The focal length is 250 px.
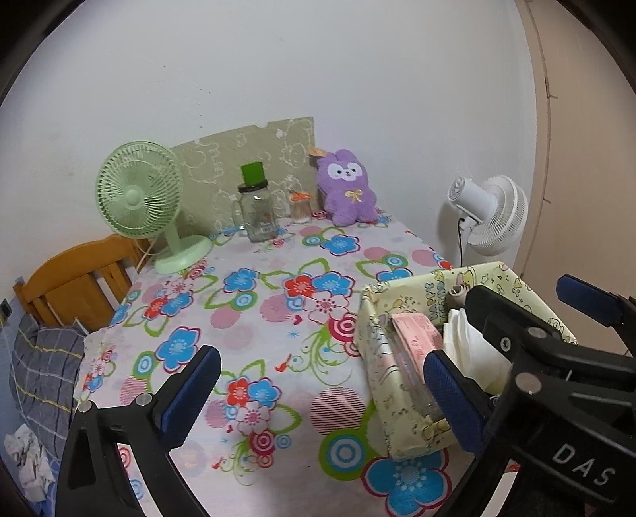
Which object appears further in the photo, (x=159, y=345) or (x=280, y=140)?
(x=280, y=140)

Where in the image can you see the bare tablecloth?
[254,318]

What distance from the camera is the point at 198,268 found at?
0.51m

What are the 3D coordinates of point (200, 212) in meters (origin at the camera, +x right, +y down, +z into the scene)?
(-0.350, -0.192, 0.634)

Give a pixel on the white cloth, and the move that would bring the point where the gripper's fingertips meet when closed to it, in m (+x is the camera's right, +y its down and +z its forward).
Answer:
(469, 354), offset (0.111, 0.022, 0.022)

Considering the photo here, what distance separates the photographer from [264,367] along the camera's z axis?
28.8 cm

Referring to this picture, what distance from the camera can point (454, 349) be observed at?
174 mm

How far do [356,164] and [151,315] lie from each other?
0.61m

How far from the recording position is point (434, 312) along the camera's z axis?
0.865 ft

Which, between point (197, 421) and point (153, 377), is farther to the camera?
point (153, 377)

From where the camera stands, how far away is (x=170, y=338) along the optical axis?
339mm

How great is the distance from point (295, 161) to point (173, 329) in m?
0.53

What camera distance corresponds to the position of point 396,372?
0.16 meters

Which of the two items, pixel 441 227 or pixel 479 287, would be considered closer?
pixel 479 287

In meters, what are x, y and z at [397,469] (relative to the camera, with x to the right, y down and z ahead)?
(0.071, 0.179, 0.169)

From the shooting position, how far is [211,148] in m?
0.55

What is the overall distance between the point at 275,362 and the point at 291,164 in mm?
541

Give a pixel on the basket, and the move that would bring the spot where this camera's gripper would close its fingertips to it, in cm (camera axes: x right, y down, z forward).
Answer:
(382, 381), offset (4.7, 4.5, 4.2)

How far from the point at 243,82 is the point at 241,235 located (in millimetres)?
432

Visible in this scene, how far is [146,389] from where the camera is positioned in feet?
0.84
